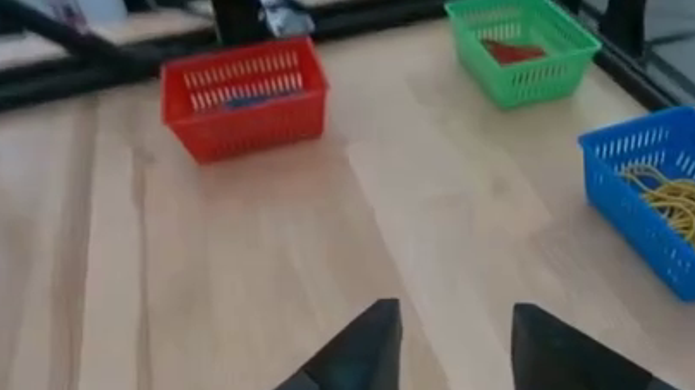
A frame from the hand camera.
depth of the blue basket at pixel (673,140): 0.473 m
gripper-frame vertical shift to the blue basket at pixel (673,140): Down by 0.042 m
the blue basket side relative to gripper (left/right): Right
